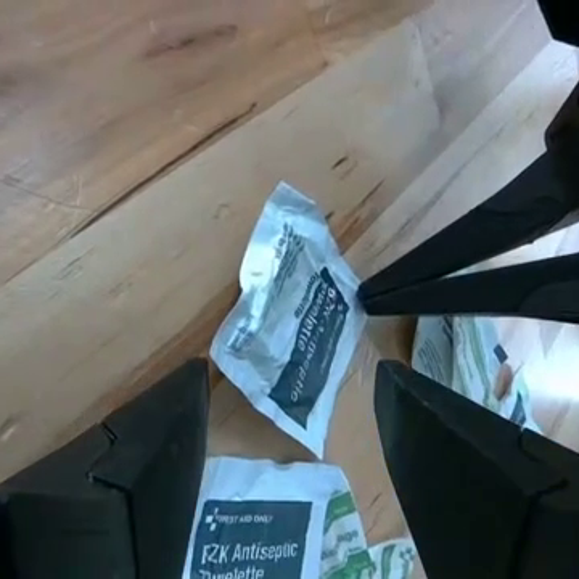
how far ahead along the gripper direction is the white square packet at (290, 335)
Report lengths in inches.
0.7
